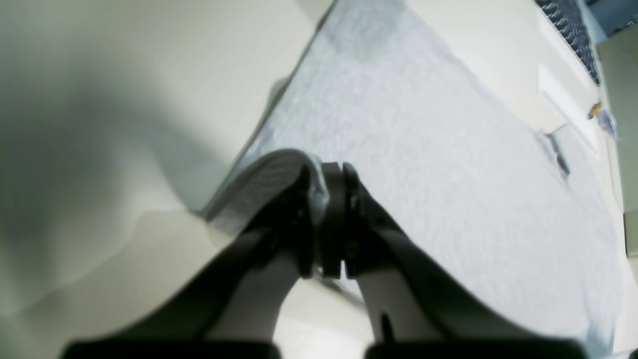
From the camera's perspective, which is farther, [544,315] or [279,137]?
[544,315]

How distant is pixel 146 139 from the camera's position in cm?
18.2

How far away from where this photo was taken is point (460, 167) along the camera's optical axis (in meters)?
0.315

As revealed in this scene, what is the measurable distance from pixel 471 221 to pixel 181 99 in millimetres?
305

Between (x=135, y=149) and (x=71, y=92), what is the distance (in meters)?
0.053

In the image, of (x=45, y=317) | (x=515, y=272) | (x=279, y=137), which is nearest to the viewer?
(x=45, y=317)

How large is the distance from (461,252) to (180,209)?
0.262m

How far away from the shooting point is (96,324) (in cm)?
14.4

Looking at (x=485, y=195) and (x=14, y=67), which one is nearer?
(x=14, y=67)

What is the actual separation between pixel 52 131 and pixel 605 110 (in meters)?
0.962

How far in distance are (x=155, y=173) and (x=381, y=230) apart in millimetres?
163

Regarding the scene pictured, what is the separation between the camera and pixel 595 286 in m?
0.401

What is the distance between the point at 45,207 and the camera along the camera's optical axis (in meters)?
0.150

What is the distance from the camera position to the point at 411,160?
0.283m

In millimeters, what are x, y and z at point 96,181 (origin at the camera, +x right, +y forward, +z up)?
(-138, 163, 0)

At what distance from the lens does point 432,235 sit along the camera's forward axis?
0.267 meters

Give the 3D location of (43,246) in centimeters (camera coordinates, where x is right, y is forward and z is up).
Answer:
(-15.3, 14.4, -3.5)

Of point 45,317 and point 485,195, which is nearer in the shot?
point 45,317

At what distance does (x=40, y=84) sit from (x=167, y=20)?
0.321ft

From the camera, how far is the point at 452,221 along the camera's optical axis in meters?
0.285

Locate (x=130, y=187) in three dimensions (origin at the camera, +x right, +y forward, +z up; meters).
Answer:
(-0.122, 0.170, -0.003)

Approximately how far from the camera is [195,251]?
175 mm

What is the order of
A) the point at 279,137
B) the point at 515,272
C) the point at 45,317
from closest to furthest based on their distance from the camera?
the point at 45,317 → the point at 279,137 → the point at 515,272
